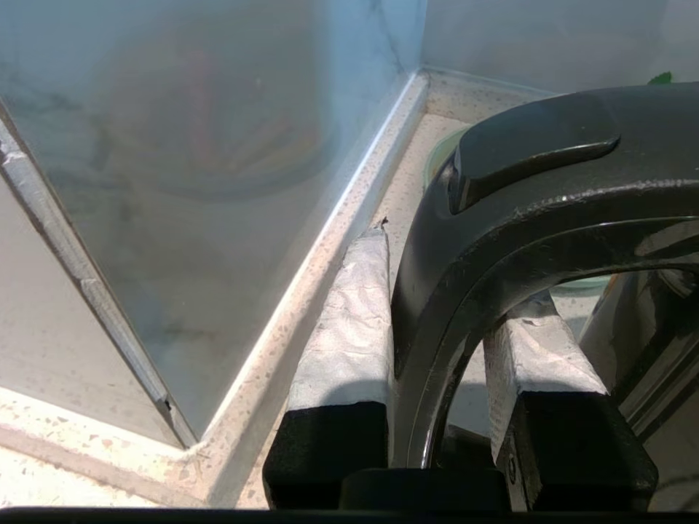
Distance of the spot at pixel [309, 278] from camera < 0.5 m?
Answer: Yes.
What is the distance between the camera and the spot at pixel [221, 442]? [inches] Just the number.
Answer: 8.7
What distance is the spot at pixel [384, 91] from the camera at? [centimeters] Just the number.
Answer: 38.5
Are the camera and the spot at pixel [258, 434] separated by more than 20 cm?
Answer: Yes.
